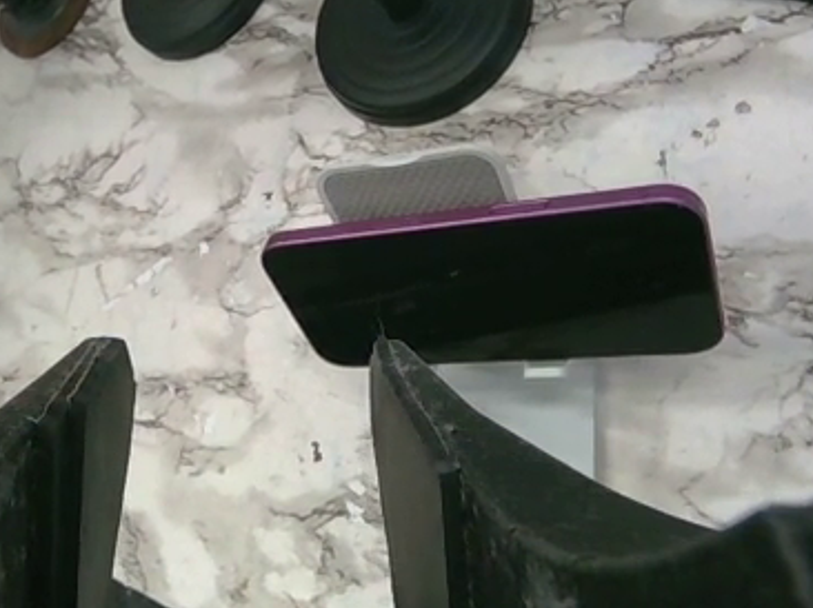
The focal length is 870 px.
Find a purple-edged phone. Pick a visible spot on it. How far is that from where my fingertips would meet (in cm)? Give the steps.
Where the fingertips would meet: pixel (245, 360), depth ≈ 14.9 cm
Purple-edged phone: pixel (607, 274), depth ≈ 26.8 cm
Forward = object depth − fingertip depth = 26.8 − 14.9 = 11.9 cm
Right of the fingertips ≈ 10.7 cm
Down from the fingertips ≈ -1.1 cm
Total distance = √(forward² + right² + down²) = √(11.9² + 10.7² + (-1.1)²) = 16.0 cm
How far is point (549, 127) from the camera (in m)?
0.387
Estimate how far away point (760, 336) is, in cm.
31.7
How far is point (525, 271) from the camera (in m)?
0.278
